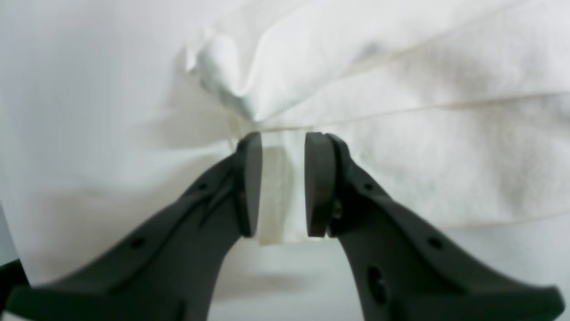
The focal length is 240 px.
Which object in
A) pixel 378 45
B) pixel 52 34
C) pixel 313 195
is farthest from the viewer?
pixel 52 34

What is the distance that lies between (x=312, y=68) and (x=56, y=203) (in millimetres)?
253

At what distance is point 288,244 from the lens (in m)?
0.149

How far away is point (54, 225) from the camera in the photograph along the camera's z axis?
0.220 meters

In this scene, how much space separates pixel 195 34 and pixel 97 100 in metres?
0.100

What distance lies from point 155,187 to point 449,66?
0.195 metres

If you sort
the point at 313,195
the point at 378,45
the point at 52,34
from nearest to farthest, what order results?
the point at 313,195 → the point at 378,45 → the point at 52,34

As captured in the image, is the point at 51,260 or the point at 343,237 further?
the point at 51,260

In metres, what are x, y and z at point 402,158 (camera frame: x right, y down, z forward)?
(0.059, -0.002, 0.126)

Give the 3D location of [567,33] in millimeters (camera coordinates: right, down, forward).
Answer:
(120, -56, 101)

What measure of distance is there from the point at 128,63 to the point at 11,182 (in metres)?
0.195

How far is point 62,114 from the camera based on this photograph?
0.650 feet

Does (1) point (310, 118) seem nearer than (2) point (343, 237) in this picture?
No

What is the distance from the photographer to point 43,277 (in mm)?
236

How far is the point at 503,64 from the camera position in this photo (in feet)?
0.354

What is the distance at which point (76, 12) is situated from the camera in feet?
0.592

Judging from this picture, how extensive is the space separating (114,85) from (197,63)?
7.8 cm

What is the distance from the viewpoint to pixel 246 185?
0.289ft

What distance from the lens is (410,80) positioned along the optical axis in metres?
0.121

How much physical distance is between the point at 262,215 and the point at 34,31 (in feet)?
0.811

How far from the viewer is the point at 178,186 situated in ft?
0.555

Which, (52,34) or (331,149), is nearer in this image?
(331,149)

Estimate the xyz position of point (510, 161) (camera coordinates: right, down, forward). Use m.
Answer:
(0.104, -0.001, 0.113)
